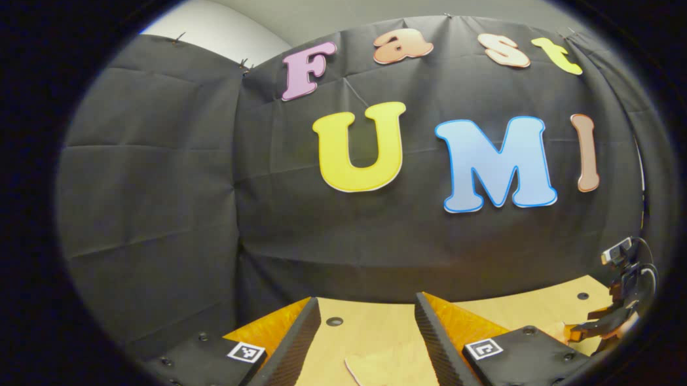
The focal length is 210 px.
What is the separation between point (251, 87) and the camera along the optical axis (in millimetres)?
1306

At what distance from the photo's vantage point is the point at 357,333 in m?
0.516

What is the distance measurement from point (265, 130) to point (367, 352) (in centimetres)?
123.7

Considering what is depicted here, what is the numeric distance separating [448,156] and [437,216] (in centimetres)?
24.8

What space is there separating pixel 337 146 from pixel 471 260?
0.716 meters

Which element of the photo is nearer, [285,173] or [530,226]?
[530,226]

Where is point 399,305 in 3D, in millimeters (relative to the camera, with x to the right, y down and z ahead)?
(200, 475, 655)

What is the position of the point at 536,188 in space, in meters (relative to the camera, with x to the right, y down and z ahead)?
(0.661, -0.029, 0.497)

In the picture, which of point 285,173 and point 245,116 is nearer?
point 285,173

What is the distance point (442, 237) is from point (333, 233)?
1.309 feet

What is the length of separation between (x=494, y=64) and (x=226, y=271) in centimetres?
171.1

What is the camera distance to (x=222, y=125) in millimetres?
1113

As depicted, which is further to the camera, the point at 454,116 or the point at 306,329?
the point at 454,116

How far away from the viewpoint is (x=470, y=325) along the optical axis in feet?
0.244

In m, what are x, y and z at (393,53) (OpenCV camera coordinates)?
(0.244, -0.881, 0.893)

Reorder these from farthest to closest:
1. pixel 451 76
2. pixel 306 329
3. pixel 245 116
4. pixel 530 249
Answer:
pixel 245 116
pixel 451 76
pixel 530 249
pixel 306 329

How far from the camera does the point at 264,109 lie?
3.823ft

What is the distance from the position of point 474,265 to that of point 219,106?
1696 millimetres

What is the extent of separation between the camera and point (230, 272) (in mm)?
859

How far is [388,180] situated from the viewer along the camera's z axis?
72.2 centimetres

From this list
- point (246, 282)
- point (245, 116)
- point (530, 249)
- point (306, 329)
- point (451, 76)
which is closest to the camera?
point (306, 329)

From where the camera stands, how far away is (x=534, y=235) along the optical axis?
19.48 inches

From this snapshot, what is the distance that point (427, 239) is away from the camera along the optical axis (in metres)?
0.649
